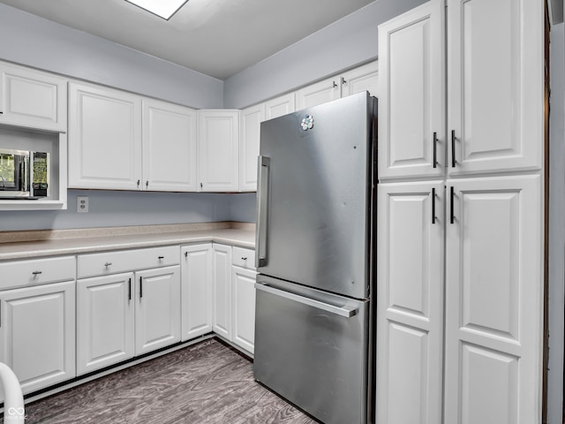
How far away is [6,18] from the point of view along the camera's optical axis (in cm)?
206

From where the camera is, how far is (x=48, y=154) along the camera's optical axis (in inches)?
87.3

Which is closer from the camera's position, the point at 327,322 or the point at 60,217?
the point at 327,322

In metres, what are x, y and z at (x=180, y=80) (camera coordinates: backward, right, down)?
(-2.95, -0.96, -1.24)

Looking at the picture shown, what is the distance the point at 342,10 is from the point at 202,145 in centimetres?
164

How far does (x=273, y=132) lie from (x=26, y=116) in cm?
162

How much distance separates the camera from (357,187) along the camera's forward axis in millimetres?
1522

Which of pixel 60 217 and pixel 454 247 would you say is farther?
pixel 60 217

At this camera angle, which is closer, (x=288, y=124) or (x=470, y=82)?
(x=470, y=82)

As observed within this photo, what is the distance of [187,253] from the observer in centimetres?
254

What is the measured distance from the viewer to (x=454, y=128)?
4.16 feet

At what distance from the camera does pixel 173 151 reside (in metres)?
2.83

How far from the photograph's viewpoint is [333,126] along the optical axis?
162 cm

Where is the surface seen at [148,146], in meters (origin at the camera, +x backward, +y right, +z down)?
(-2.66, -1.14, -0.56)

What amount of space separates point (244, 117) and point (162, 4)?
1.21 metres

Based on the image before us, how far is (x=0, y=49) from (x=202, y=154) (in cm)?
153

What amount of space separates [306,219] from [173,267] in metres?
1.29

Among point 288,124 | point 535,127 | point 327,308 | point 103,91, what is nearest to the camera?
point 535,127

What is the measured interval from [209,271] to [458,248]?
1.97 m

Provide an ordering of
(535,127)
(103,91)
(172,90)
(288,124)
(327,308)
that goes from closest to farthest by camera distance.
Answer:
(535,127) → (327,308) → (288,124) → (103,91) → (172,90)

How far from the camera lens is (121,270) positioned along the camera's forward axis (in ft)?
7.22

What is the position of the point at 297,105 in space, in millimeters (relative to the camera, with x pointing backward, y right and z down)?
(-2512, 117, -854)

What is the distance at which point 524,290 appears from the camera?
111 cm
